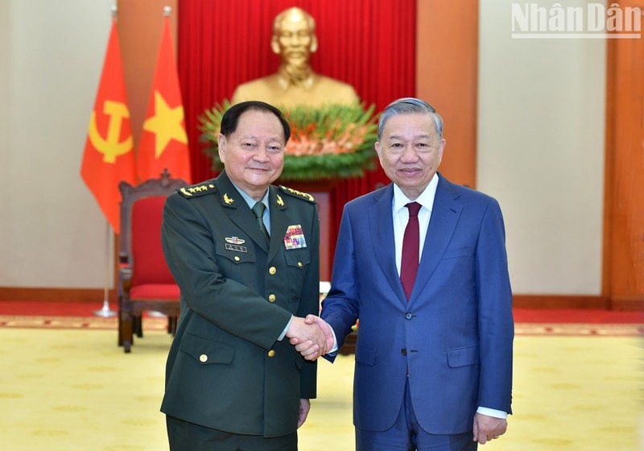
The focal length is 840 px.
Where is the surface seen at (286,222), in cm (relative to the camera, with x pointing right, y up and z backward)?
(-10, 1, -244)

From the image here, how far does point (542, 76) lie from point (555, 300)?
2.47 metres

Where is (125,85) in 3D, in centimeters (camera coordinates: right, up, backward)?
(-211, 150, -902)

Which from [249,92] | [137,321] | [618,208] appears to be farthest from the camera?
[249,92]

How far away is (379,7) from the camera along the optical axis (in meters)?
9.23

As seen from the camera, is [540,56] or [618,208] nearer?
[618,208]

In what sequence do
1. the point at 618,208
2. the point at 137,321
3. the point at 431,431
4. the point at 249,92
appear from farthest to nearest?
the point at 249,92, the point at 137,321, the point at 431,431, the point at 618,208

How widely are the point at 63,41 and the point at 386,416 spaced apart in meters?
7.70

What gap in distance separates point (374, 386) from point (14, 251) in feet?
25.0

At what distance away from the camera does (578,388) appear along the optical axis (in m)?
5.35

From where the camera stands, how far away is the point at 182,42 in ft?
30.4

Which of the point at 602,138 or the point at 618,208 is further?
the point at 602,138

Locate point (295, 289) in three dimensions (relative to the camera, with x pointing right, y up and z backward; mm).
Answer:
(-75, -184, -2410)

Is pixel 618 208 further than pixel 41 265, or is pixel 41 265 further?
pixel 41 265

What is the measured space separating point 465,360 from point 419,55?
7194 millimetres

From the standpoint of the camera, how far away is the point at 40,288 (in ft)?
30.0

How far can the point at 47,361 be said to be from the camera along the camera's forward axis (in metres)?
5.94

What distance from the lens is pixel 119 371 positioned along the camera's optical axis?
5641 millimetres

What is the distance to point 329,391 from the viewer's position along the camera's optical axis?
5219 mm

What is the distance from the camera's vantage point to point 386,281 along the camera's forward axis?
236 cm

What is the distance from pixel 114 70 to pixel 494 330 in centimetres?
670

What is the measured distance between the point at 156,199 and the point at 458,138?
3.65m

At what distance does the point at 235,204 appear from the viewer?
7.80ft
